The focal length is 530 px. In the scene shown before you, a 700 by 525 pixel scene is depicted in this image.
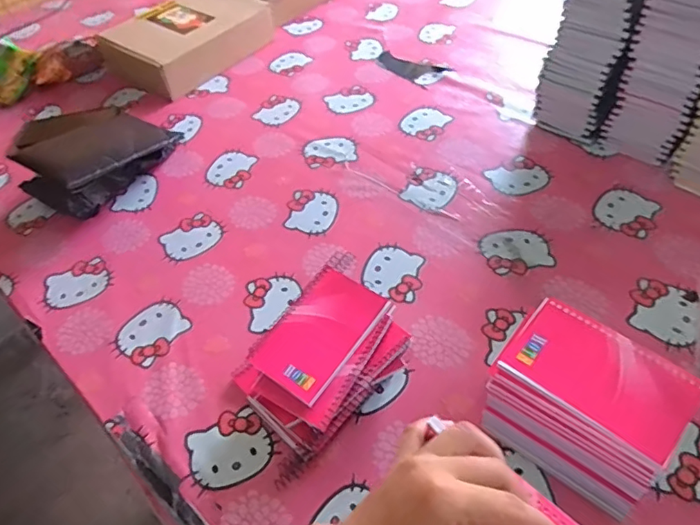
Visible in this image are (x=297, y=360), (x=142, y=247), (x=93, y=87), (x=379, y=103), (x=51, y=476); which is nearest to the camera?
(x=297, y=360)

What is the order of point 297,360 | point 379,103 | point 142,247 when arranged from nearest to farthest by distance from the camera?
1. point 297,360
2. point 142,247
3. point 379,103

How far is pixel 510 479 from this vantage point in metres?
0.30

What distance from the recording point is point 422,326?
1.961 ft

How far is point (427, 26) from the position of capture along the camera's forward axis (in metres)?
1.03

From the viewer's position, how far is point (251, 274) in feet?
2.17

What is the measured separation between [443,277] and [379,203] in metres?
0.15

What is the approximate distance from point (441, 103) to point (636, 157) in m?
0.30

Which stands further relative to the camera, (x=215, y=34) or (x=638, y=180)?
(x=215, y=34)

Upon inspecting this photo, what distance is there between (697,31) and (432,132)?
0.35 m

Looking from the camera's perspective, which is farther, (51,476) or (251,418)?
(51,476)

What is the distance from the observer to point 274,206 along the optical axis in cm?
73.9

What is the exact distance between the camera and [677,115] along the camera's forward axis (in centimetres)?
67.4

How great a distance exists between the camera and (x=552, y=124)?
0.79 metres

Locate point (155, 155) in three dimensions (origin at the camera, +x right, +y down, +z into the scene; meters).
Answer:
(-0.293, -0.162, 0.792)

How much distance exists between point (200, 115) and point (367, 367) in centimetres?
58.6

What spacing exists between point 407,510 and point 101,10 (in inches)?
51.91

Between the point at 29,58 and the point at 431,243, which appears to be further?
the point at 29,58

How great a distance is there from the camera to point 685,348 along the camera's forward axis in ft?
1.83

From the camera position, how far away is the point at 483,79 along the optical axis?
2.955 feet

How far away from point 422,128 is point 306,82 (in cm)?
24.4

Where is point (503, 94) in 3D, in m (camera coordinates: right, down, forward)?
(0.251, -0.277, 0.869)

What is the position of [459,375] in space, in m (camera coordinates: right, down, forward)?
(0.113, 0.117, 0.560)
